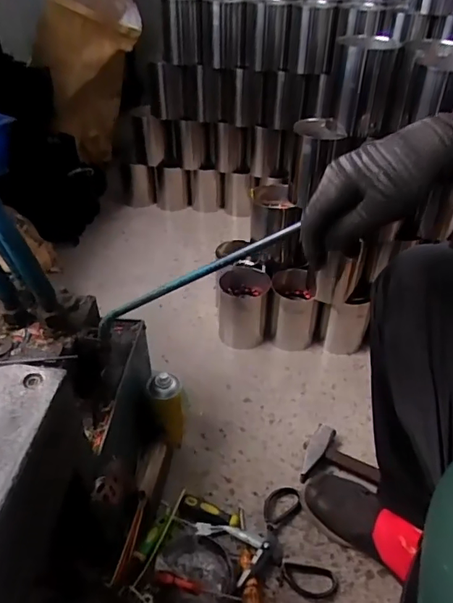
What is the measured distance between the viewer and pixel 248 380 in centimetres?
109.9

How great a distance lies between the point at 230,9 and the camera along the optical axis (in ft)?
4.130

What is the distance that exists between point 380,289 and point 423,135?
0.755 feet

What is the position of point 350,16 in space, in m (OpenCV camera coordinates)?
(0.322, -0.739, 1.240)

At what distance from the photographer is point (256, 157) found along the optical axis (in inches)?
62.77

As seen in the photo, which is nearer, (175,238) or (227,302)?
(227,302)

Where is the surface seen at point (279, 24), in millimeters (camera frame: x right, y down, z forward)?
(138, -726, 1262)

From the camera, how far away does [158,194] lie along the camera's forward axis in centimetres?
167.8

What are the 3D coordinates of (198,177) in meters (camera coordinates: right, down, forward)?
(-0.094, -0.423, 1.643)

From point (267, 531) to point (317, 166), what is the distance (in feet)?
2.328

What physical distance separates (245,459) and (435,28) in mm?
1122

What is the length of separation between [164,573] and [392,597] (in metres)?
0.358

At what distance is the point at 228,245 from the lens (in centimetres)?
124.5

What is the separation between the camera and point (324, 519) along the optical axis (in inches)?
32.08

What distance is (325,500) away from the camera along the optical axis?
811 mm

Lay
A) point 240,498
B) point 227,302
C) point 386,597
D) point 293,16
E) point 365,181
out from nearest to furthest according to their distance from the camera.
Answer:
point 365,181 < point 386,597 < point 240,498 < point 227,302 < point 293,16

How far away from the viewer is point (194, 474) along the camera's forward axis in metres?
0.905

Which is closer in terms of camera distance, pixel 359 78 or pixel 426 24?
pixel 359 78

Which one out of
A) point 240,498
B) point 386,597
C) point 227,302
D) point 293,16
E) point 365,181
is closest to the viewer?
point 365,181

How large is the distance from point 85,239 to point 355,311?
87.4cm

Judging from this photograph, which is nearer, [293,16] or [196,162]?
[293,16]

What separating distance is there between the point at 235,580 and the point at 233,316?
0.554 metres

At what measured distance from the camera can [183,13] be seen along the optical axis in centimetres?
126.4
